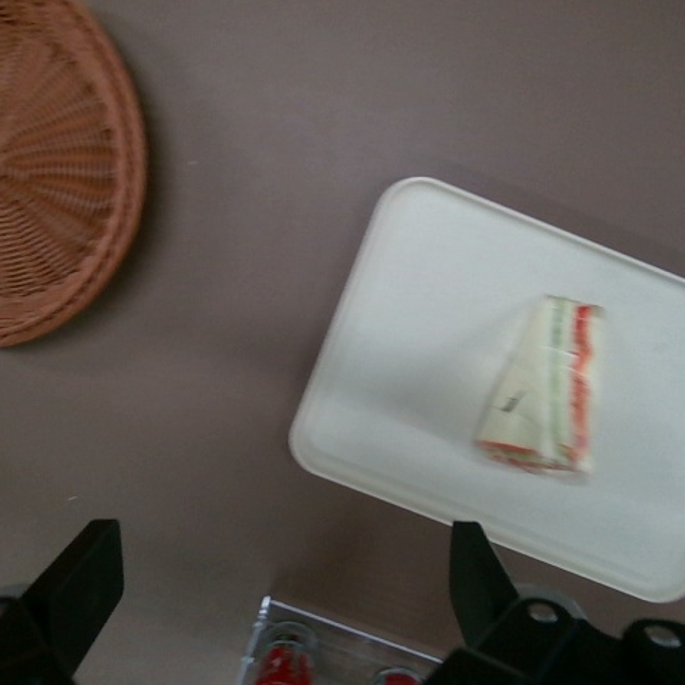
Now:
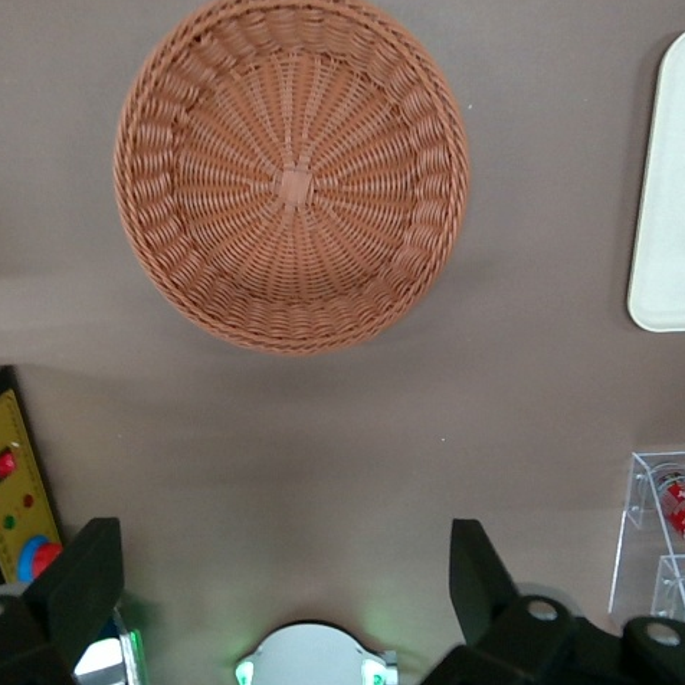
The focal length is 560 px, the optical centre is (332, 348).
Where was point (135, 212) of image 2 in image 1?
out of view
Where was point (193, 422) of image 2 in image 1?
out of view
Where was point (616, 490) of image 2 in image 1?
[240, 631]
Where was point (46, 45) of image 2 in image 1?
out of view
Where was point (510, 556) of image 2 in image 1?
[107, 660]
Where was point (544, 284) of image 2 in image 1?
[218, 375]
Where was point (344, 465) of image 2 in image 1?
out of view
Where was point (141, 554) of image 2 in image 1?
out of view
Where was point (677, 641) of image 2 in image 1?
on the gripper
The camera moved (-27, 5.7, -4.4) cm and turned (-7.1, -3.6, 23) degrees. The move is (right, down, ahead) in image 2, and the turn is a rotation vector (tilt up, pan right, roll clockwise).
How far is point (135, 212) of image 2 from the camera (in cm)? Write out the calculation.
Match in image 1: out of view, so can't triangulate
Depth ~ 47.4 cm
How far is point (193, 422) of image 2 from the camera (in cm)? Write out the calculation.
Match in image 1: out of view, so can't triangulate
Depth ~ 59.7 cm
